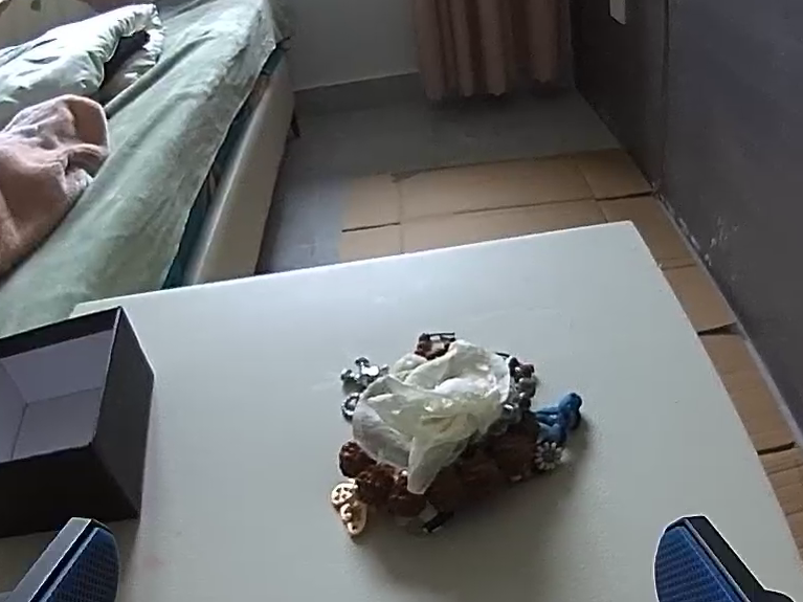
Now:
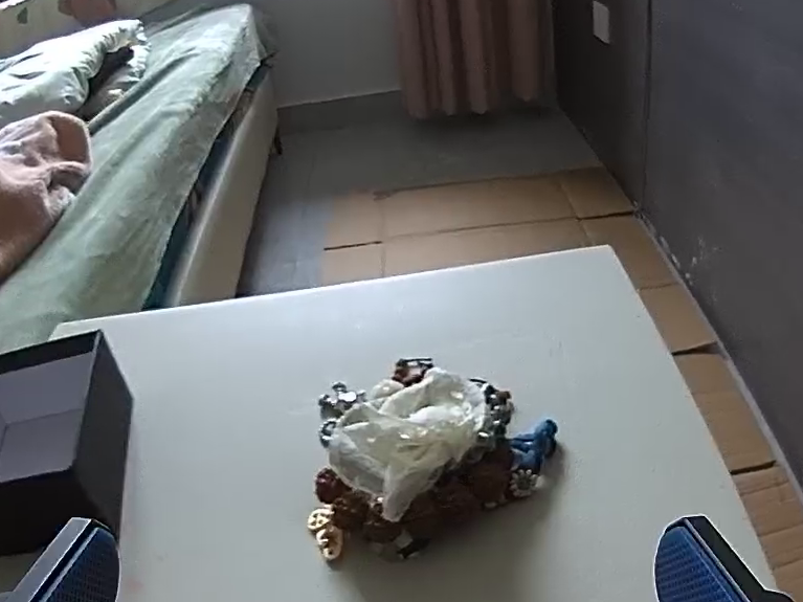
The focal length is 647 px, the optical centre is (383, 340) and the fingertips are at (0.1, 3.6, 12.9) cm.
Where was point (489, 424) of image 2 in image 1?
[514, 396]
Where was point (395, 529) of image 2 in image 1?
[420, 502]
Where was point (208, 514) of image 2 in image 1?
[230, 490]
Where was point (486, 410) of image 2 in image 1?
[511, 383]
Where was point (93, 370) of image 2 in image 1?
[113, 347]
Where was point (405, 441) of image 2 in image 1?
[430, 413]
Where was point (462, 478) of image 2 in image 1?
[487, 451]
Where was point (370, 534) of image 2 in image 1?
[394, 508]
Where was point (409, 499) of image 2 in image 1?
[435, 472]
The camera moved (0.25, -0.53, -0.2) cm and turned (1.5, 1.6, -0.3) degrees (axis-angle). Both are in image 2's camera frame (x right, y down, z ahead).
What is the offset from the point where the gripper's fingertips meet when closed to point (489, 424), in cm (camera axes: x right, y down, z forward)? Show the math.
In image 1: (514, 396)
Lens distortion: small
Corrected for the turn = (514, 396) rotated by (-1.5, -1.6, 0.3) degrees = (495, 413)
Disparity in y = 413 - 424 = -11 px
Pixels from centre = 413 - 340 = 73 px
Depth = (focal length * move down - pixels from centre * move ahead) / disparity = (647 * (-0.53) - 73 * (-0.2)) / (-11) = (-342.91 - (-14.6)) / (-11) = -328.31 / (-11) = 29.8 cm
Right of the camera = (x - centre x) * depth / focal length = (489 - 383) * 29.8 / 647 = 4.9 cm
Down from the camera = (y - centre y) * depth / focal length = (424 - 340) * 29.8 / 647 = 3.9 cm
From the fingertips = (right, down, depth) - fingertips = (4.9, 3.9, 29.8) - (0.1, 3.6, 12.9) = (4.8, 0.3, 16.9) cm
Is that point where the fingertips would close? no
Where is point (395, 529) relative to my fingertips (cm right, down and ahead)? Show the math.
In image 1: (420, 502)
Lens distortion: small
Corrected for the turn = (420, 502) rotated by (-1.5, -1.6, 0.3) degrees = (401, 520)
Disparity in y = 520 - 529 = -9 px, too small to triangulate
Estimated depth: about 27.9 cm
Right of the camera: about 0.5 cm
Down from the camera: about 8.4 cm
From the fingertips = (right, down, depth) - fingertips = (0.5, 8.4, 27.9) - (0.1, 3.6, 12.9) = (0.4, 4.8, 15.0) cm
Is that point where the fingertips would close? no
